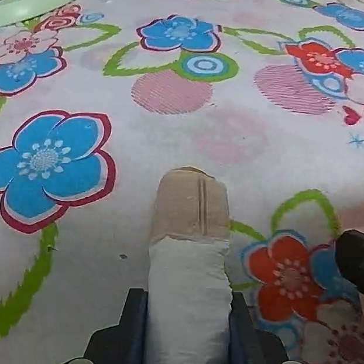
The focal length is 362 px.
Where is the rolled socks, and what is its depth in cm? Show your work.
Position in the image: (190, 273)
Opposite edges: (147, 286), (232, 290)
Size in pixels = √((232 - 147)² + (290 - 286)²) = 85 px
True size ≈ 2.8 cm
Distance = focal length · true size / size in pixels = 362 · 2.8 / 85 = 11.9 cm
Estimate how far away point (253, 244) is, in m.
0.155
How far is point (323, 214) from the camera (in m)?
0.166
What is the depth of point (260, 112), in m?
0.216
